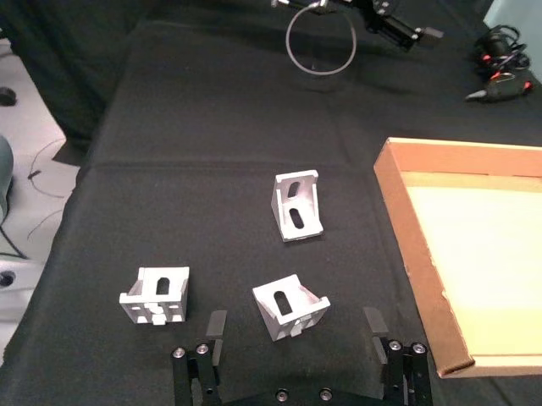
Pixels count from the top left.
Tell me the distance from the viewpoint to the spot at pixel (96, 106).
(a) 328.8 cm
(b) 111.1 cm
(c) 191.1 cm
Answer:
b
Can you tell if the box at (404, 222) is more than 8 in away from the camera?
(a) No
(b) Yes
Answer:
b
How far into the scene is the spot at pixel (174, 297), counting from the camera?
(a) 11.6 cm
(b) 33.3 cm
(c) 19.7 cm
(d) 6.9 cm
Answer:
c
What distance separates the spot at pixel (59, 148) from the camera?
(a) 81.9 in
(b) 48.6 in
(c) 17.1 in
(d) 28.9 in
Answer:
b
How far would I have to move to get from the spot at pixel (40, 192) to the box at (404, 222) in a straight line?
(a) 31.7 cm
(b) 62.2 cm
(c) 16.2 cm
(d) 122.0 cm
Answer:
d
